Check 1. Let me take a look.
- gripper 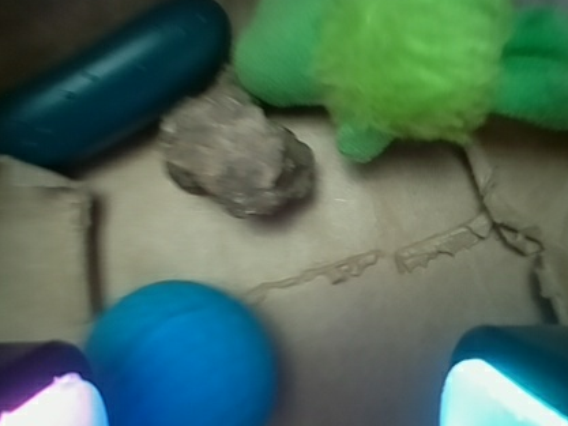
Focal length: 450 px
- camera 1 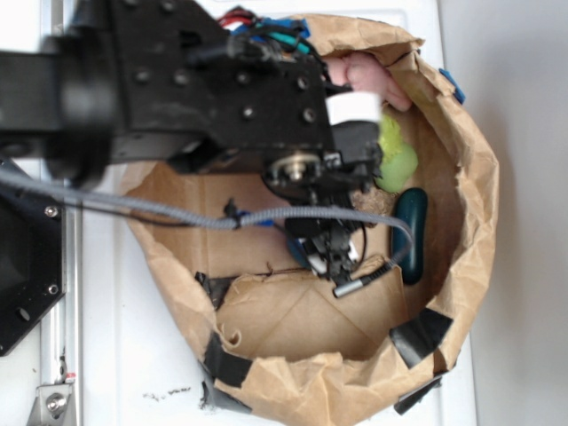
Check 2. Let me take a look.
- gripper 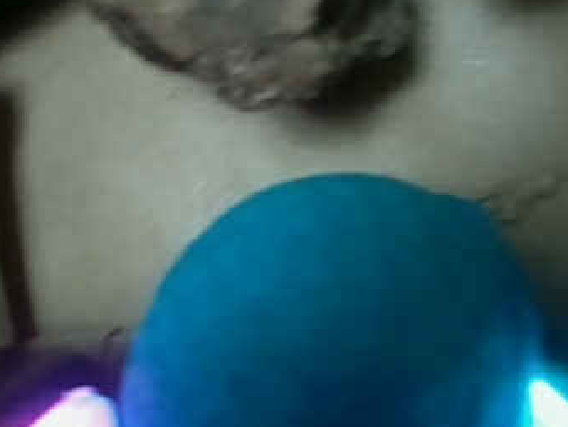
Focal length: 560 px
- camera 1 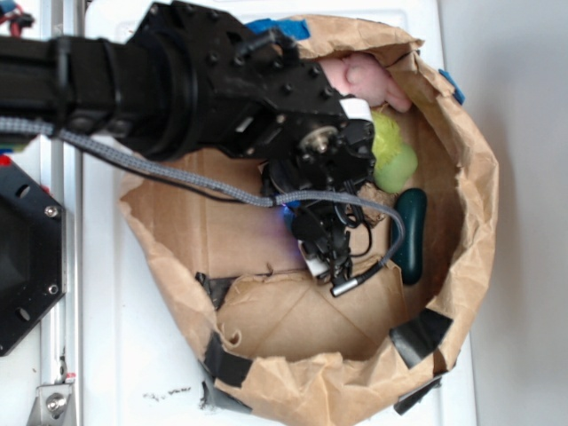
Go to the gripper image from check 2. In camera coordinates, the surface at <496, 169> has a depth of 0.07 m.
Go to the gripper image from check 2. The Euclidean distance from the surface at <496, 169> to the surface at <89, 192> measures 0.05 m.
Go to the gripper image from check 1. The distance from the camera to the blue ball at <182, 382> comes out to 0.08 m.
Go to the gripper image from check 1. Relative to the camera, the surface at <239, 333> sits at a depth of 0.09 m.
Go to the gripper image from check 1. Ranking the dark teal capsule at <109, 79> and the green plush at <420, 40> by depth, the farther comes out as the dark teal capsule.
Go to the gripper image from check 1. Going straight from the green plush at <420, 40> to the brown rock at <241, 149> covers 0.04 m.
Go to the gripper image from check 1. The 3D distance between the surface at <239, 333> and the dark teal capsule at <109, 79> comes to 0.07 m.
